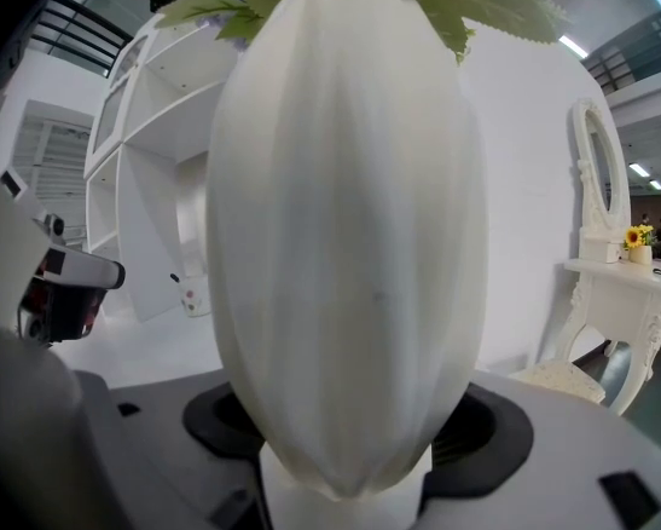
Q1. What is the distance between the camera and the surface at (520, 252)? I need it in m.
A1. 0.452 metres

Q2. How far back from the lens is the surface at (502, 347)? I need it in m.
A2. 0.508 metres

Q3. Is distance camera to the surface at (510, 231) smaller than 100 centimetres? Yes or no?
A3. Yes

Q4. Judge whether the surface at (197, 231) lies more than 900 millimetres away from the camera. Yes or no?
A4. No

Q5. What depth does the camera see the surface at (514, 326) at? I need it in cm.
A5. 48.9 centimetres

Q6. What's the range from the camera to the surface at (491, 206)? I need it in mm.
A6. 450 millimetres

